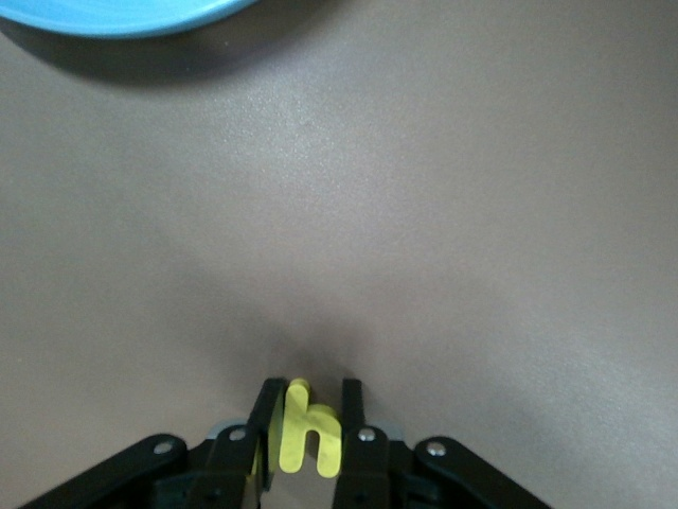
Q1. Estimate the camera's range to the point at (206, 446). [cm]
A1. approximately 12.1 cm

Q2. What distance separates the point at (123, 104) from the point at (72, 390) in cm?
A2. approximately 11.6 cm

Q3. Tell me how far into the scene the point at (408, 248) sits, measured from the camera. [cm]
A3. approximately 15.6 cm

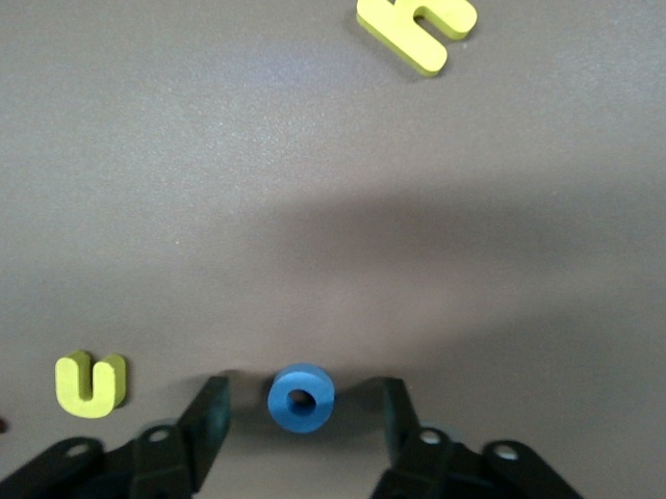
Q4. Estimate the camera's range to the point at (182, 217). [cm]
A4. approximately 14.8 cm

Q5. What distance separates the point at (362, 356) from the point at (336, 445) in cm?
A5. approximately 4.0 cm

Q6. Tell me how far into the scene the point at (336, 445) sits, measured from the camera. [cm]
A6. approximately 16.0 cm

